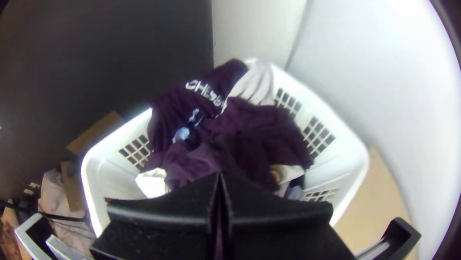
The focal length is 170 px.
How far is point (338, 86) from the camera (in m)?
0.431
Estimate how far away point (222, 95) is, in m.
0.411
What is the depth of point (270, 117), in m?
0.428
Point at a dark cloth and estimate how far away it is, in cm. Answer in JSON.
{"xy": [200, 94], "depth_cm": 39.3}
